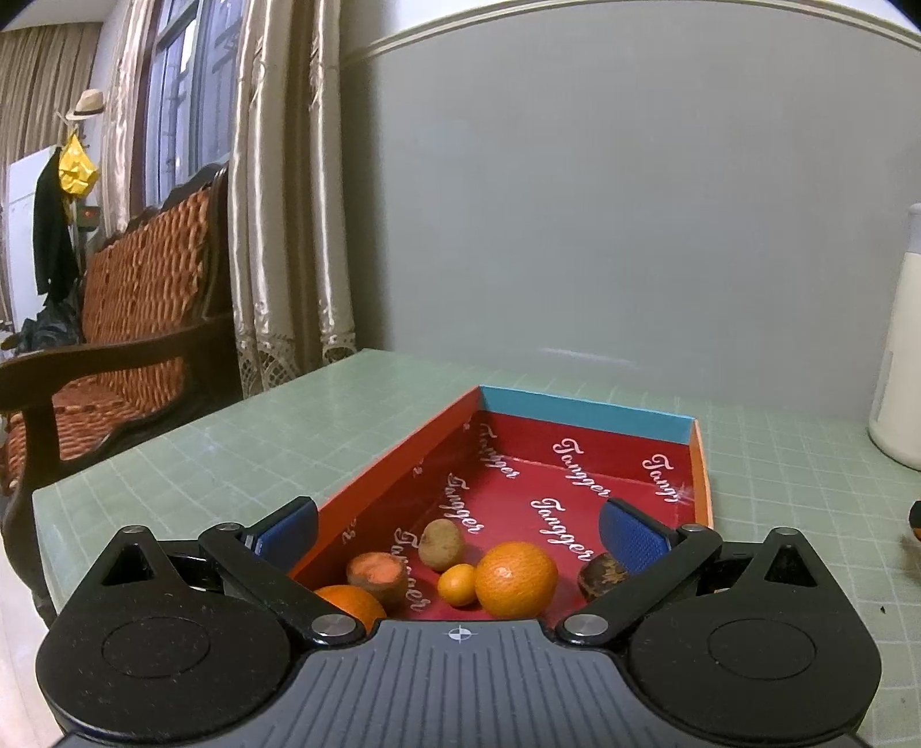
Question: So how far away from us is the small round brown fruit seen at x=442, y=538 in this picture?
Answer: Looks like 20.7 cm.

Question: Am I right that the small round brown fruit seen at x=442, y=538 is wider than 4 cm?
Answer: no

